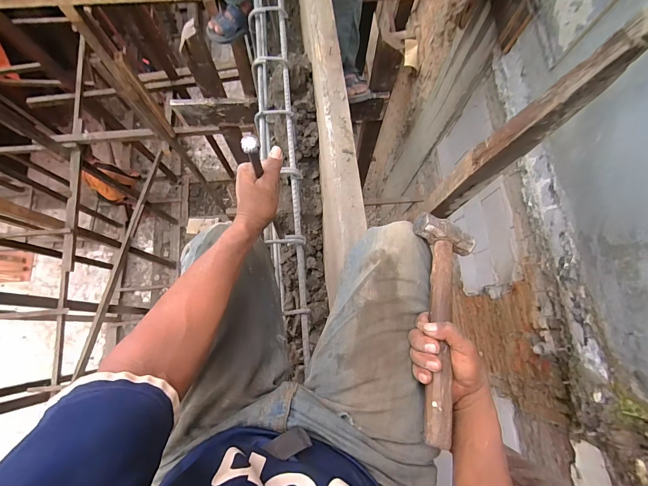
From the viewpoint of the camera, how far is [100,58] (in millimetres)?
1471

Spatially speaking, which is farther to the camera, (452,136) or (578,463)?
(452,136)

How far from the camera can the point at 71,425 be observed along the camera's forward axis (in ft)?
0.748

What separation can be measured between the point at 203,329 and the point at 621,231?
1177 millimetres

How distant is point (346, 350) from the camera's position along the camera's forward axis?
43.9 cm

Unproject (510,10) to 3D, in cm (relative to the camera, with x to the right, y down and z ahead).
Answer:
(76.8, -95.9, 130.7)

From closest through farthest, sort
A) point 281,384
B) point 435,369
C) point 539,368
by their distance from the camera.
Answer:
point 435,369 → point 281,384 → point 539,368

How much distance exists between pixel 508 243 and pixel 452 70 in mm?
1128

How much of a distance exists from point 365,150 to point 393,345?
4.106ft

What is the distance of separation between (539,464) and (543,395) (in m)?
0.320

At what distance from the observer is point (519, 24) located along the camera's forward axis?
126.9 cm

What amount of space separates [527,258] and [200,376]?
1448mm

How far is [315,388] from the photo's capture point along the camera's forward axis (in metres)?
0.453

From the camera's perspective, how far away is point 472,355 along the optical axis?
39.1 centimetres

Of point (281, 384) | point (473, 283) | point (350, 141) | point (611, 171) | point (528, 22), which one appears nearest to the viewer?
point (281, 384)

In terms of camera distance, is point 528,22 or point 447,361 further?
point 528,22

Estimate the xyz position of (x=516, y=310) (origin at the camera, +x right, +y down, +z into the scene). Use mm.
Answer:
(926, 327, 1527)

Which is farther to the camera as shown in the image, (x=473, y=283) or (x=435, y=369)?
(x=473, y=283)

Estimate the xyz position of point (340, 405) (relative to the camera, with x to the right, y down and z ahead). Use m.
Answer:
(0.022, 0.213, 0.414)

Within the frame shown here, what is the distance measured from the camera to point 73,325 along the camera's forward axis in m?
2.138

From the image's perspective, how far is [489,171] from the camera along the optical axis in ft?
1.893

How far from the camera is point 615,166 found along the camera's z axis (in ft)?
3.129

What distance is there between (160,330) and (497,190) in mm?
1683
